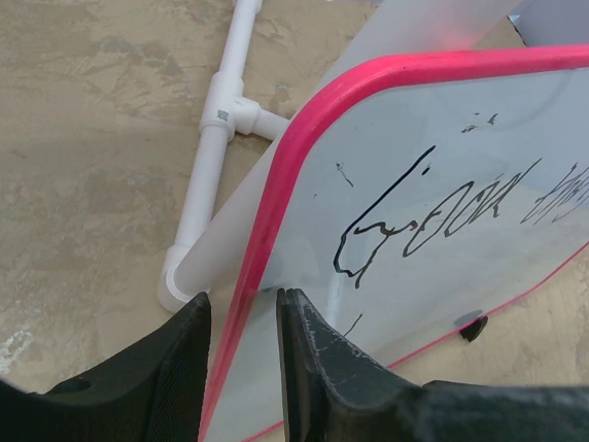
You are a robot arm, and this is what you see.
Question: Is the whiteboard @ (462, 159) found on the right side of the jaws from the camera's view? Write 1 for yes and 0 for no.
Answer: 1

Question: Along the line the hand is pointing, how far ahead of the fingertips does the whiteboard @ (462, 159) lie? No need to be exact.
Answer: Roughly 3 centimetres ahead of the tips.

